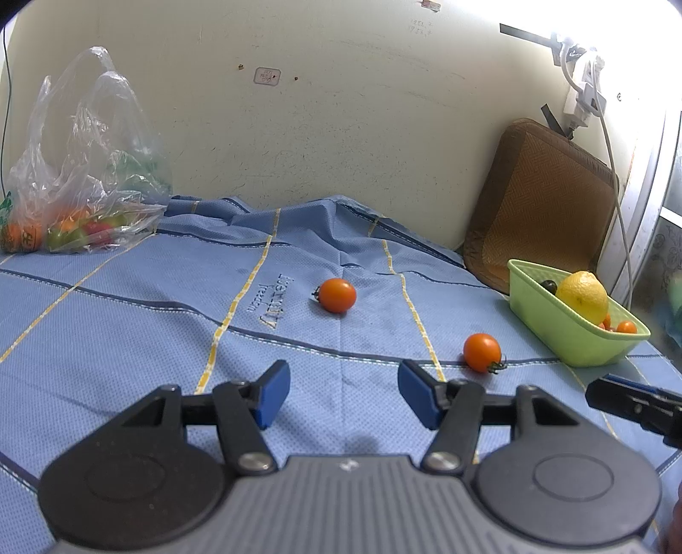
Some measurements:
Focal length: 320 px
Q: Which is the more faraway one, the spot at [415, 83] or the spot at [274, 327]?
A: spot at [415, 83]
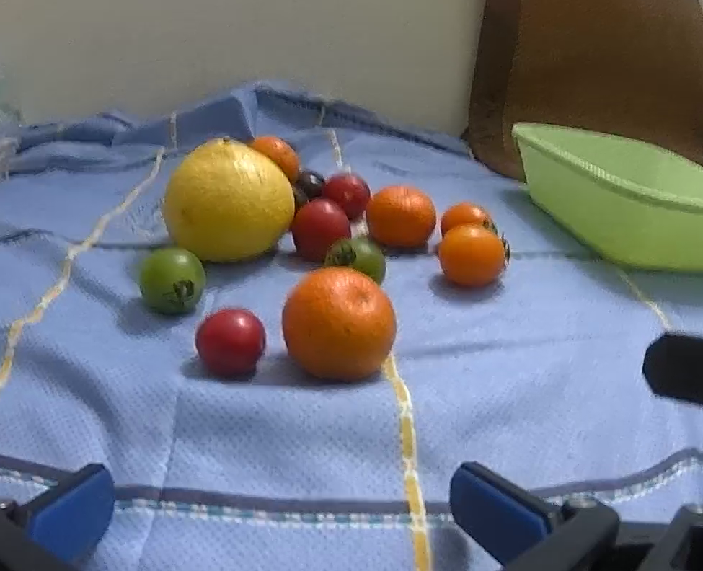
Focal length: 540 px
Q: Which is the more faraway one, the spot at [68, 346] or the spot at [464, 20]?
A: spot at [464, 20]
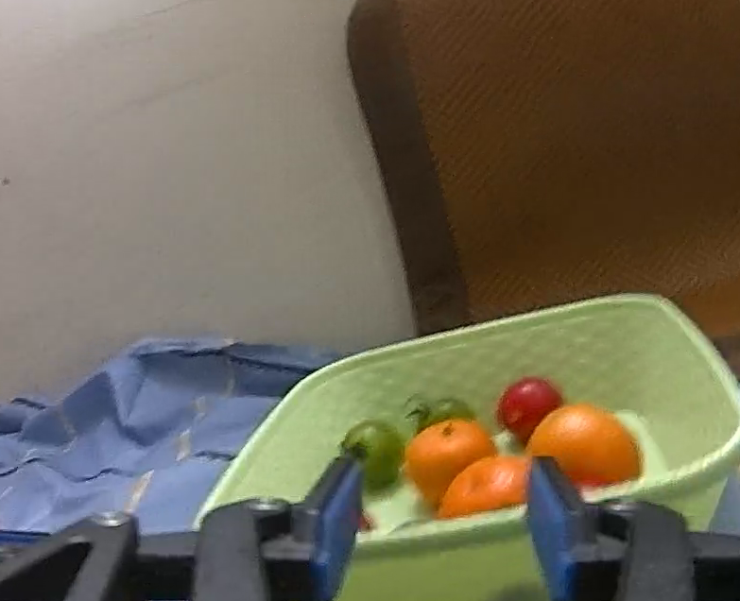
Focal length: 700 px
Q: Which is the more faraway one, the spot at [102, 238] or the spot at [415, 32]?
A: spot at [102, 238]
